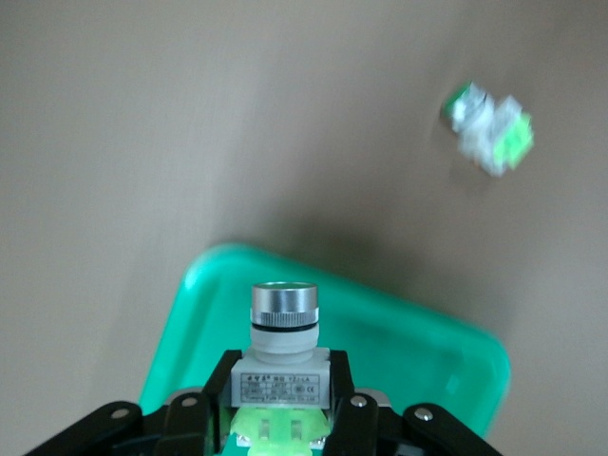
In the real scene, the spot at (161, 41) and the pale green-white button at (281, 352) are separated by 22.1 cm, point to point.
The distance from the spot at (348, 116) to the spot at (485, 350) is 20.6 cm.
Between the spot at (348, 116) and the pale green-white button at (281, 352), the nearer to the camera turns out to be the pale green-white button at (281, 352).
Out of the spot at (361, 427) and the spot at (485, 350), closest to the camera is the spot at (361, 427).
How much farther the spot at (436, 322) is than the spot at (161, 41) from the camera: 3.8 cm.
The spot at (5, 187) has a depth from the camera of 25.0 cm.
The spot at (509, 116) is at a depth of 25.9 cm.
